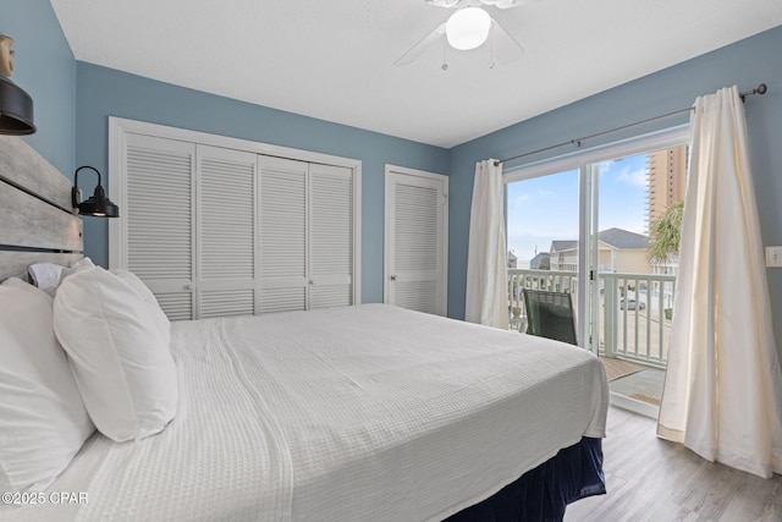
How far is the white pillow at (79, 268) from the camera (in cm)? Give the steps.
Endpoints: (59, 282), (97, 265)
Real size ≈ 19.8 cm
Size in pixels = √((97 - 59)² + (282 - 265)²) = 42 px
Focal length ≈ 330 px
Distance = focal length · real size / size in pixels = 330 · 19.8 / 42 = 155.6 cm
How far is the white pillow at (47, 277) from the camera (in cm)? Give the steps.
Endpoints: (28, 266), (60, 283)
Real size ≈ 13.8 cm
Size in pixels = √((60 - 28)² + (283 - 266)²) = 36 px
Distance = focal length · real size / size in pixels = 330 · 13.8 / 36 = 126.5 cm
